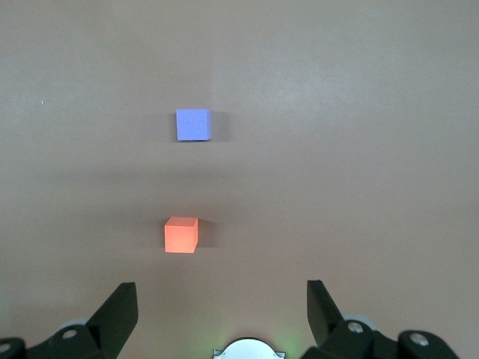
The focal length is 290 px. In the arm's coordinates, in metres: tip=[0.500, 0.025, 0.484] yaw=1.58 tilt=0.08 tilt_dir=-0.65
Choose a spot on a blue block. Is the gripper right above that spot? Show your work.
Blue block: pixel (193, 123)
Going straight down, the gripper lands at: (245, 168)
Gap right in the picture ≈ -0.097 m
Gap up in the picture ≈ 0.098 m
Picture right, in the arm's axes = (cos(yaw), sin(yaw)) = (cos(1.58), sin(1.58)) = (-0.009, 1.000)
Picture up, in the arm's axes = (-sin(yaw), cos(yaw)) = (-1.000, -0.009)
Move = gap right * picture right + gap up * picture up = -0.097 * (-0.009, 1.000) + 0.098 * (-1.000, -0.009) = (-0.097, -0.098) m
Goal = tip + move = (0.500, 0.025) + (-0.097, -0.098) = (0.403, -0.073) m
Length of the move = sqrt((-0.097)^2 + (-0.098)^2) = 0.138 m
Lined up (within 0.02 m)? 0.138 >= 0.02, so no
